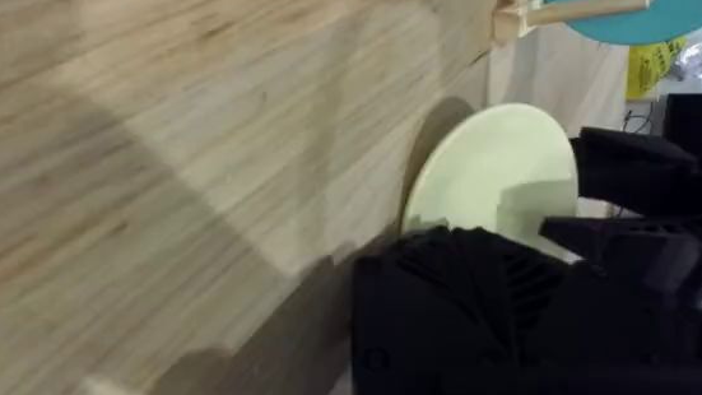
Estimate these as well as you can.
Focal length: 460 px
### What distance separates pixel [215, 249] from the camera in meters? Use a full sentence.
From the viewpoint of this photo, pixel [215, 249] is 0.116m away.

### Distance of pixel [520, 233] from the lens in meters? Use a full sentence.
Seen from the camera, pixel [520, 233] lies at a depth of 0.219m.

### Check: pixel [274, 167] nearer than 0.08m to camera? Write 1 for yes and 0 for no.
0

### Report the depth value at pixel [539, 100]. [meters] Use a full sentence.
The photo places pixel [539, 100] at a depth of 0.362m.

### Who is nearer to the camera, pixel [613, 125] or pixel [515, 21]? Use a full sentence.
Of the two, pixel [613, 125] and pixel [515, 21], the one nearest the camera is pixel [515, 21].

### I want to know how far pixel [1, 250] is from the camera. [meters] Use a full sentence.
The z-distance from the camera to pixel [1, 250] is 0.077m.

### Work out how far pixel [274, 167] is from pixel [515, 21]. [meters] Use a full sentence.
A straight line from pixel [274, 167] to pixel [515, 21] would be 0.189m long.

